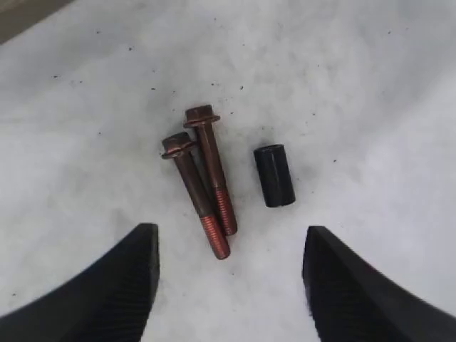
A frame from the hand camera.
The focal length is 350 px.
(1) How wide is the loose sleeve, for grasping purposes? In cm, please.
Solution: 1.7cm
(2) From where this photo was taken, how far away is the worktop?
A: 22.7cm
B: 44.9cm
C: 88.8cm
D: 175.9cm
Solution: A
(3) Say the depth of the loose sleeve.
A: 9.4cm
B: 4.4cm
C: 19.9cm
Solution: C
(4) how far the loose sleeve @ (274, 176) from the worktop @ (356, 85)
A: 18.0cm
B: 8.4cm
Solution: B
